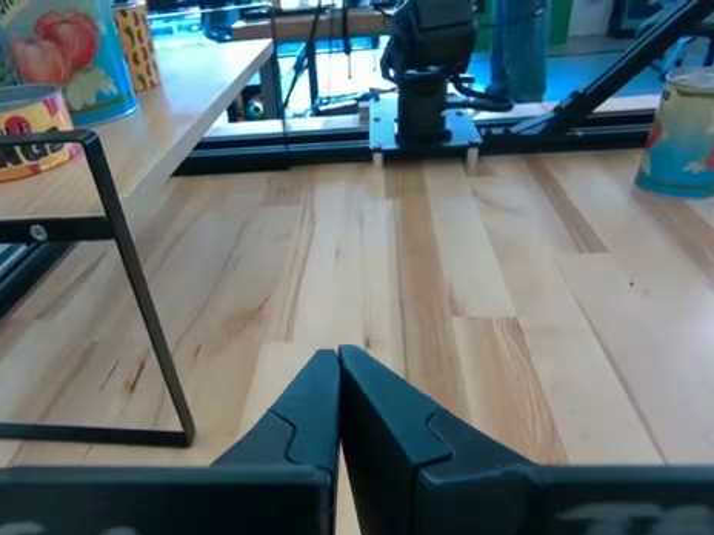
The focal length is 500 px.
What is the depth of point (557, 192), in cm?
48.1
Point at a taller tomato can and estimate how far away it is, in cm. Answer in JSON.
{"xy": [59, 37], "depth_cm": 28.3}
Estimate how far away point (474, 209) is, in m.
0.47
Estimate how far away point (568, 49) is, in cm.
369.5
